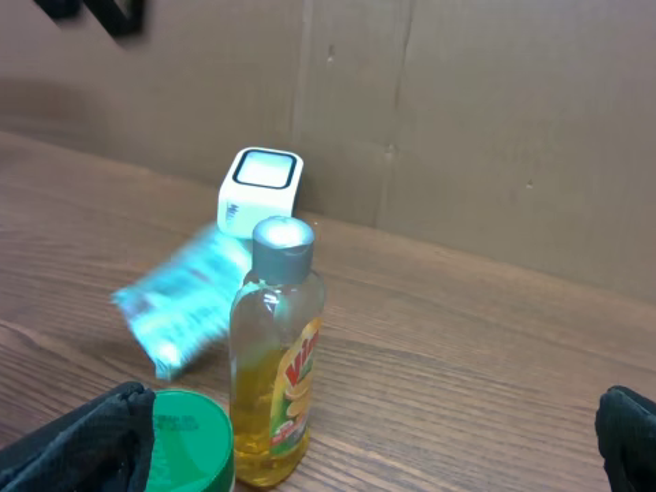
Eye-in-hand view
Camera's-eye view: which sideways move, right or left, would carry the gripper clear of the bottle @ (282,295)? right
A robot ignoring depth compares the image sizes of the bottle @ (282,295) and the teal packet @ (175,305). Would it underestimate or overestimate the true size of the teal packet @ (175,305) relative to the bottle @ (282,295)? underestimate
If this picture were rotated 180 degrees, would the bottle @ (282,295) end up to the right or left of the teal packet @ (175,305)? left
